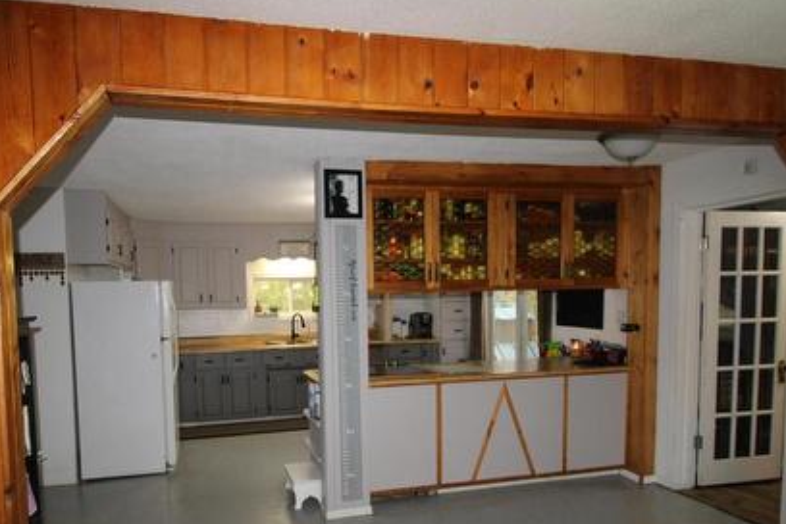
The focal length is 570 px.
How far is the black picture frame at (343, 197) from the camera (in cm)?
367.0
